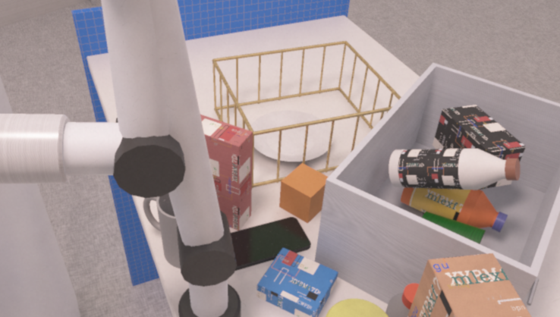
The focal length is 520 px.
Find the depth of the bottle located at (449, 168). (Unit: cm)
73.0 cm
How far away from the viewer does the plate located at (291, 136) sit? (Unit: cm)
100.0 cm
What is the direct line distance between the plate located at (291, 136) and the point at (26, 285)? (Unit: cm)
52.3 cm
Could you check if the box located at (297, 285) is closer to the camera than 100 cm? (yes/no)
yes
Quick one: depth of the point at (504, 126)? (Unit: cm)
88.7 cm
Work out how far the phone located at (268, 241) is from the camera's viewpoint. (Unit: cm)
78.7 cm
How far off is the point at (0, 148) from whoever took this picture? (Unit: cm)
42.0 cm
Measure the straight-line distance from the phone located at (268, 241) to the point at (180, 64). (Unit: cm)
42.2 cm
